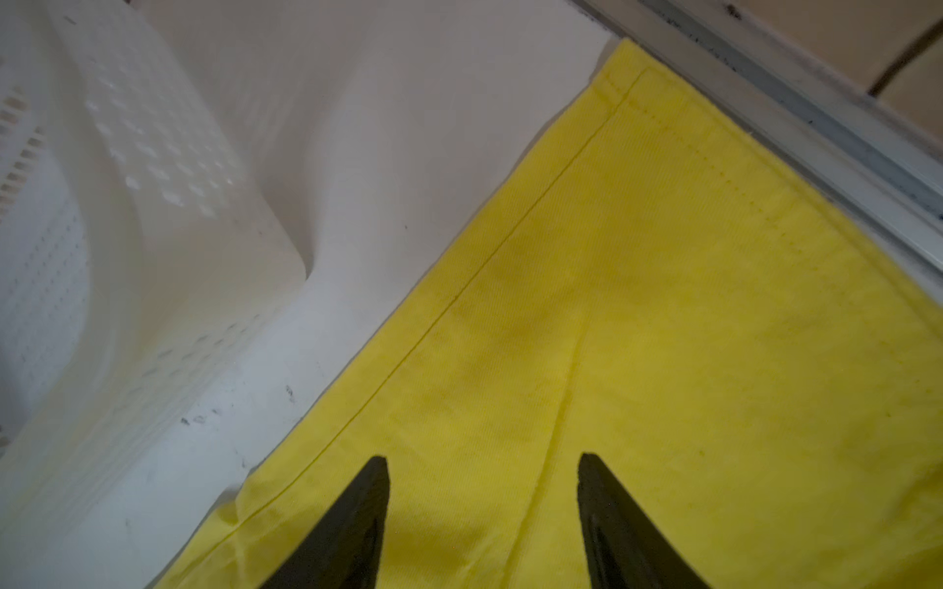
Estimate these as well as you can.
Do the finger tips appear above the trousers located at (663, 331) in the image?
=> no
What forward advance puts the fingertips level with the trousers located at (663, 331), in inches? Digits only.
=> 2.1
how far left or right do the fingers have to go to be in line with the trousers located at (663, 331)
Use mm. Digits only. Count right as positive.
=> 77
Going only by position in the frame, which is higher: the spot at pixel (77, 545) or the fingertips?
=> the fingertips
